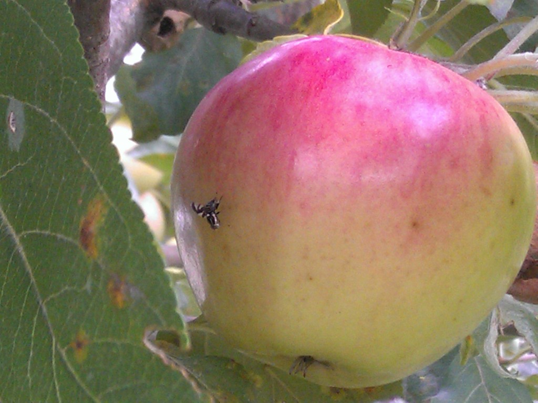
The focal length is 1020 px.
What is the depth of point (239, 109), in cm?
19.6
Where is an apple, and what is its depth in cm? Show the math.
Position in the image: (349, 210)
Opposite edges: (174, 202), (532, 218)
Apparent span = sqrt((532 - 174)^2 + (218 - 202)^2) = 358 px
Actual span: about 6.7 cm
Distance from the camera = focal length * actual span / apparent span = 1020 * 6.7 / 358 = 19.1 cm
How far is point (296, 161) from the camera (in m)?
0.19
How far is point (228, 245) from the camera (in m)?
0.19
